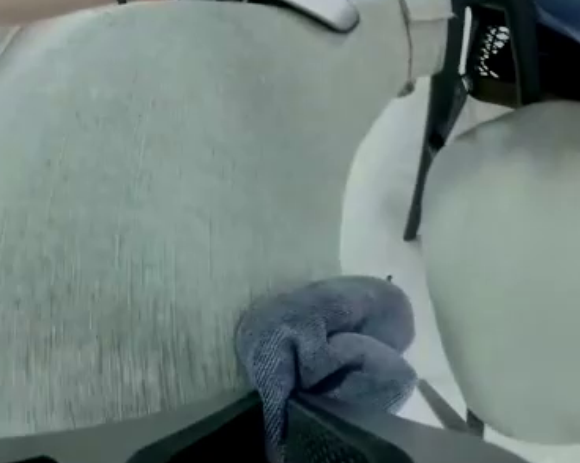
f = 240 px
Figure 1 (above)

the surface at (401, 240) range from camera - 0.755 metres
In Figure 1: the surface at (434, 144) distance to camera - 0.370 metres
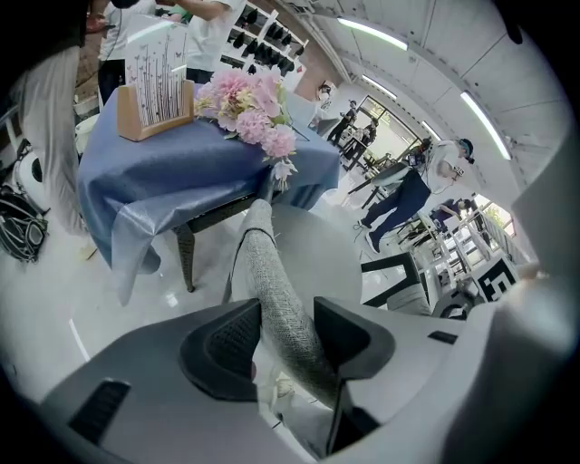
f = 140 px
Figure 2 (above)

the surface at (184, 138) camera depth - 0.118 metres
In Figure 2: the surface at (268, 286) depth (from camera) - 0.096 metres
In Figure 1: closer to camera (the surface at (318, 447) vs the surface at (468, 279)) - The surface at (318, 447)
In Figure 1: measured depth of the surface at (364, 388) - 0.098 metres
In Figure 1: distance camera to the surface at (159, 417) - 0.060 metres
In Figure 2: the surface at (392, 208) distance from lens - 1.395 metres
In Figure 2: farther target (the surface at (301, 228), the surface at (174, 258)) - The surface at (174, 258)
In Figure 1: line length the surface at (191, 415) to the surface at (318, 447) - 0.048 metres
